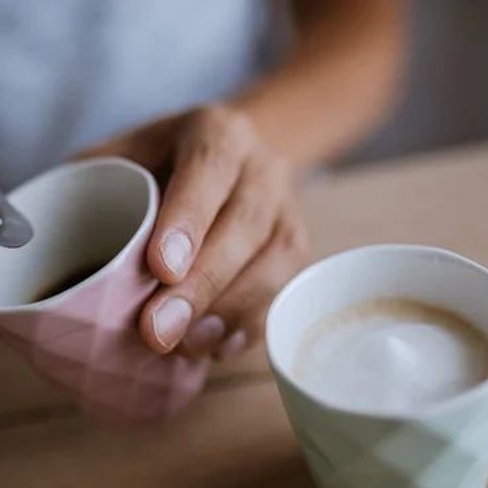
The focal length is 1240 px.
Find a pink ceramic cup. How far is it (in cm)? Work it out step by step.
Location: (96, 302)
Edge pixels: (51, 171), (126, 423)
Span in pixels = √((126 − 51)² + (423 − 171)²) = 263 px
Real span ≈ 9.0 cm
Depth = focal length × real span / span in pixels = 1240 × 9.0 / 263 = 42.4 cm
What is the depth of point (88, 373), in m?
0.411
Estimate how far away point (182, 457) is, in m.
0.423
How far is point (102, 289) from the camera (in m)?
0.393
